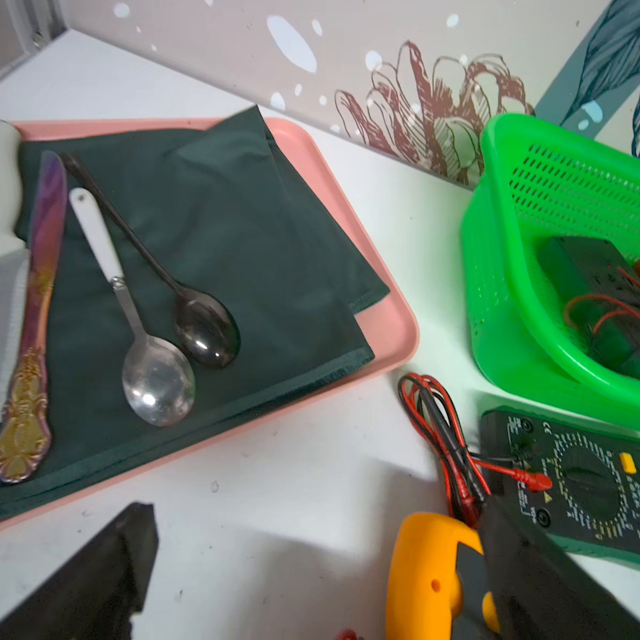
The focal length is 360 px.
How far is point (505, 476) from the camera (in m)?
0.234
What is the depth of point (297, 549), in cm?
20.2
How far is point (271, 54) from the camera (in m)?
0.404
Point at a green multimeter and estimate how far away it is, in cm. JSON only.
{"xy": [622, 506], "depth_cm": 24.4}
